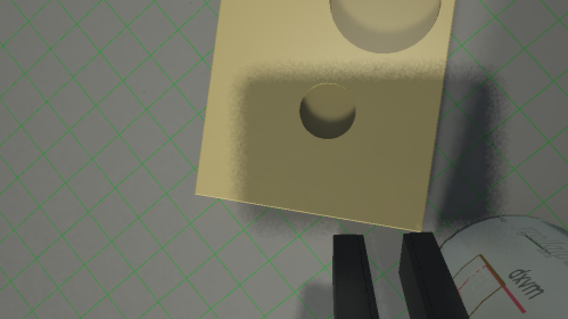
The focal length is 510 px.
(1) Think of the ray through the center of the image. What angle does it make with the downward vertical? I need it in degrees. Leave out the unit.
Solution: 11
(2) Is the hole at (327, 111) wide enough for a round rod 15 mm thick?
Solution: yep
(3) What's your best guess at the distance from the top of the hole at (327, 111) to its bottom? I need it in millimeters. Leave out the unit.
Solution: 4
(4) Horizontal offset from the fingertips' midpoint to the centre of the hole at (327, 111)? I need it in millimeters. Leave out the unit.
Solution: 42
